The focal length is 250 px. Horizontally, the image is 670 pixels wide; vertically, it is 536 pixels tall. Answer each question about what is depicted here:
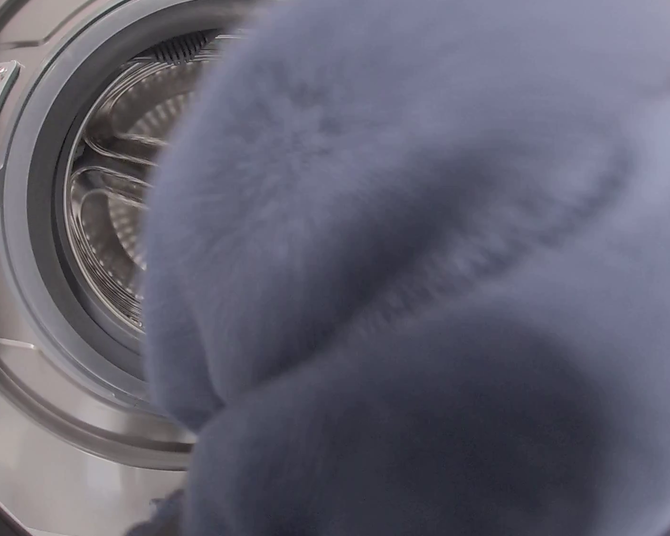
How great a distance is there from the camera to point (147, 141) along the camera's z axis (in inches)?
11.93

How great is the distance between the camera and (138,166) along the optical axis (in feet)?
1.012

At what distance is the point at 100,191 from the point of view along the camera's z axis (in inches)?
11.45

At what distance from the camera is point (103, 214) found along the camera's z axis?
298 mm

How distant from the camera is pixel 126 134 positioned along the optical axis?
281mm
